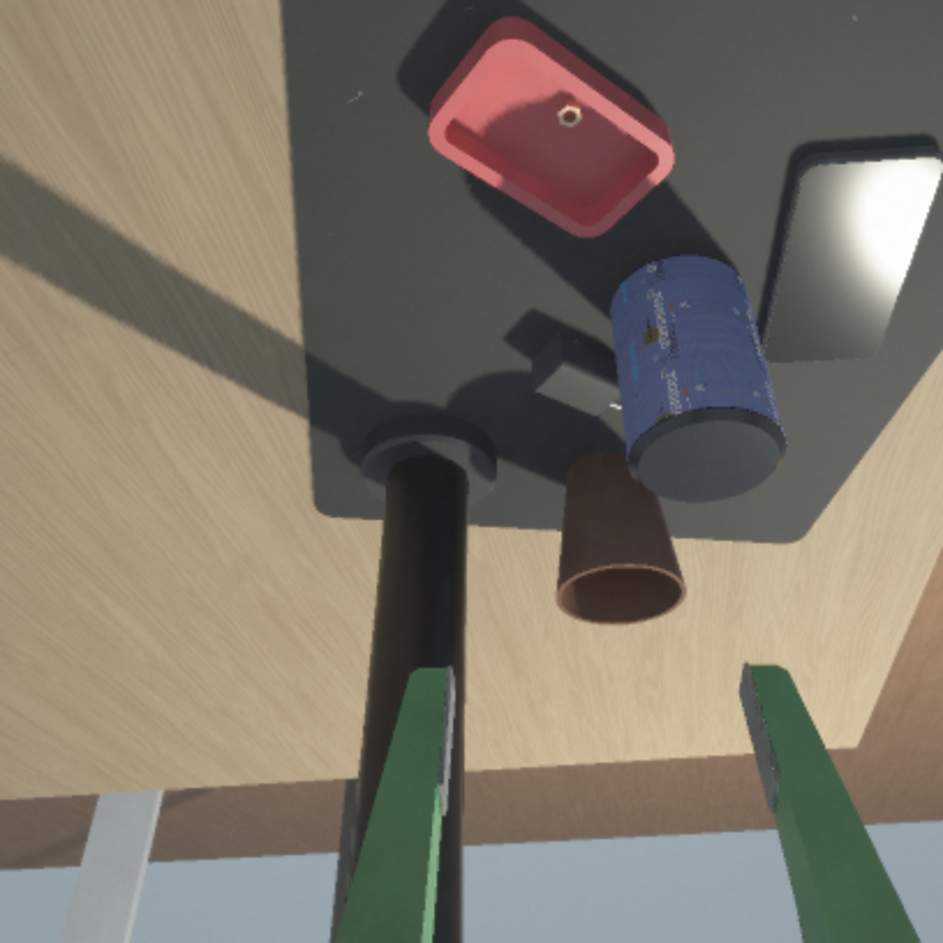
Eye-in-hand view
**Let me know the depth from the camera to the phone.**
45.5 cm.

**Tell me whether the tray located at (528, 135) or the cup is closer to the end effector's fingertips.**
The tray.

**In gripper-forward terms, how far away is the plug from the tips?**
33.6 cm.

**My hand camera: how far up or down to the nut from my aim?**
Up: 0.5 cm.

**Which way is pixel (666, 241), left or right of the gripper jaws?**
Right.

